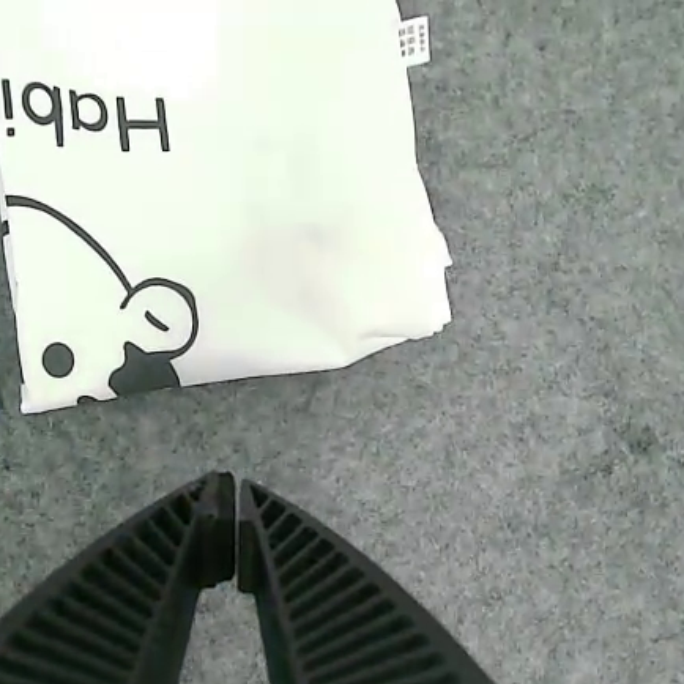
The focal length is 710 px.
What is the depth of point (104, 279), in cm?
23.3
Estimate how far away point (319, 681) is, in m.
0.08
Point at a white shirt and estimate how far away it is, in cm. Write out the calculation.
Pixel: (223, 189)
Opposite edges: (0, 207), (417, 161)
Size in the image = sqrt((417 - 0)^2 + (207 - 161)^2) = 420 px
Physical size: about 13.8 cm
Depth = focal length * physical size / size in the image = 710 * 13.8 / 420 = 23.3 cm
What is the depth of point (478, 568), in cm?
26.8
